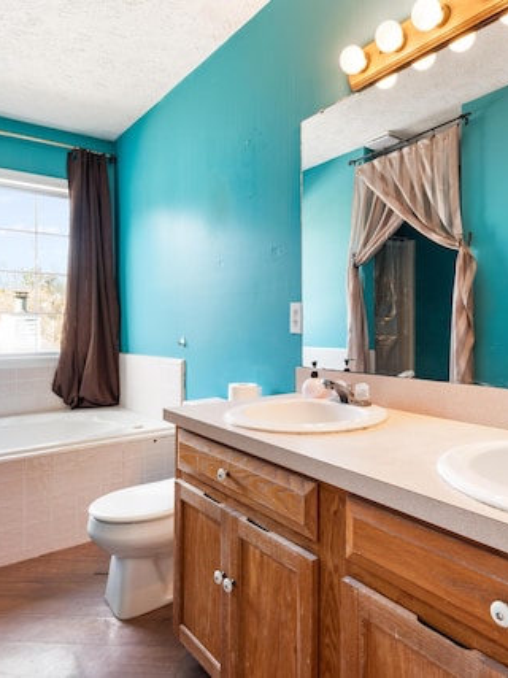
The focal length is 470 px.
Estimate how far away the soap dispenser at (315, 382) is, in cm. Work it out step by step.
Edge pixels: (314, 361), (314, 399)
Physical span ≈ 12.7 cm
Span in the image = 399 - 361 = 38 px
Depth = focal length · physical span / span in the image = 470 · 12.7 / 38 = 157.1 cm
